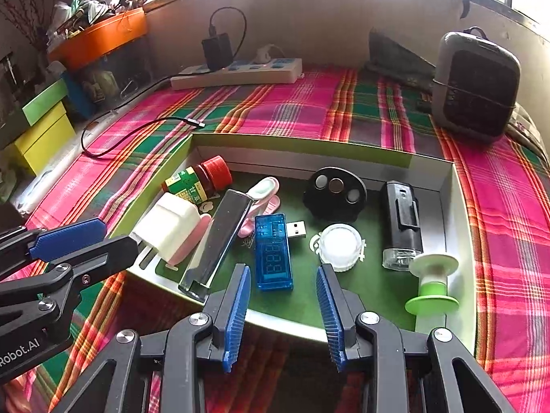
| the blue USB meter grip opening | 0.022 m |
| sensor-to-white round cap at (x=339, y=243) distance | 0.153 m |
